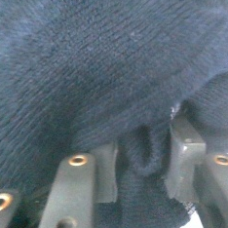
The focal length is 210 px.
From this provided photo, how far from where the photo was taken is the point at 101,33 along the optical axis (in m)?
0.08

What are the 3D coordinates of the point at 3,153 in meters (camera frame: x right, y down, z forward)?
(-0.043, 0.016, 0.083)

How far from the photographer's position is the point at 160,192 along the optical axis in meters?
0.09

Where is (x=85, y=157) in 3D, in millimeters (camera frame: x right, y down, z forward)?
(-10, 16, 76)

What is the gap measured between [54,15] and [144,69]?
0.124ft

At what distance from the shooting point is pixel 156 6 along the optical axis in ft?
0.25

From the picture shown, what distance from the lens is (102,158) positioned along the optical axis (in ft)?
0.26

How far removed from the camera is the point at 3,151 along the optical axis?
0.273ft

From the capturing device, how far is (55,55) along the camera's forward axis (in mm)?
77

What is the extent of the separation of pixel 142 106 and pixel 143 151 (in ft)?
0.06

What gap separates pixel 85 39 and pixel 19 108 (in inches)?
1.42

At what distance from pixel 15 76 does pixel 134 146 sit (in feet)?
0.18

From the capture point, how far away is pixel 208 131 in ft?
0.31

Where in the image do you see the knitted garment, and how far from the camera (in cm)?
(97,74), 8.0 cm

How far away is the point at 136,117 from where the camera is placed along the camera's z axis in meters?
0.08
